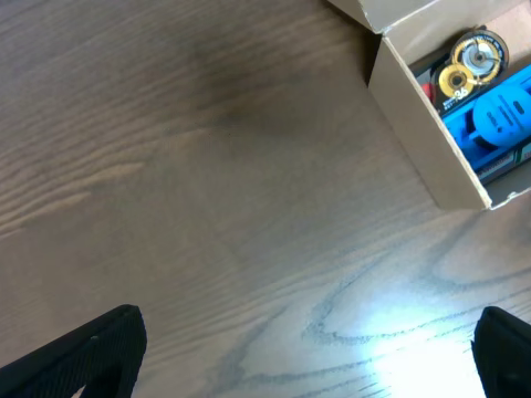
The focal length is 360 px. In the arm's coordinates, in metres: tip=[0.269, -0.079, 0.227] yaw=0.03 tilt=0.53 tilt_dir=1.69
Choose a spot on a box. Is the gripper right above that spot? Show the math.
Box: at (417, 23)
Where the gripper would land: (317, 255)
Offset right in the picture ≈ 0.070 m
Offset up in the picture ≈ 0.169 m
Picture right, in the arm's axes = (cos(yaw), sin(yaw)) = (cos(0.03), sin(0.03)) = (1.000, 0.030)
Picture up, in the arm's axes = (-sin(yaw), cos(yaw)) = (-0.030, 1.000)
Move = offset right × picture right + offset up × picture up = 0.070 × (1.000, 0.030) + 0.169 × (-0.030, 1.000) = (0.065, 0.171) m
Goal = tip + move = (0.269, -0.079) + (0.065, 0.171) = (0.334, 0.092) m
Distance to move = √(0.065² + 0.171²) = 0.183 m
Lined up (within 0.02 m)? 0.183 ≥ 0.02, so no
